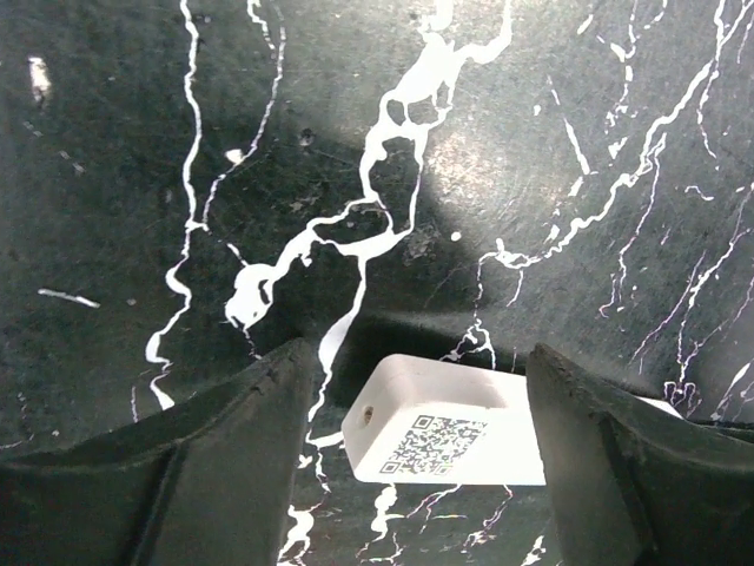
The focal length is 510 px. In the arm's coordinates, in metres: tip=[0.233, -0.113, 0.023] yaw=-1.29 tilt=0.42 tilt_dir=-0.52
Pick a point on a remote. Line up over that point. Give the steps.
Remote: pixel (442, 430)
Where the gripper would land: (417, 348)
Offset right in the image ≈ 0.002 m
Offset up in the image ≈ -0.018 m
Image right, in the arm's axes = (cos(yaw), sin(yaw)) = (cos(-1.29), sin(-1.29)) = (0.277, -0.961)
Image up, in the arm's axes = (-sin(yaw), cos(yaw)) = (0.961, 0.277)
Move = offset right × image right + offset up × image up = 0.002 × (0.277, -0.961) + (-0.018) × (0.961, 0.277) = (-0.017, -0.007) m
Target = tip + move = (0.233, -0.113) + (-0.017, -0.007) = (0.216, -0.120) m
Length of the move = √((-0.017)² + (-0.007)²) = 0.018 m
Lined up already (within 0.02 m)? 0.018 < 0.02, so yes
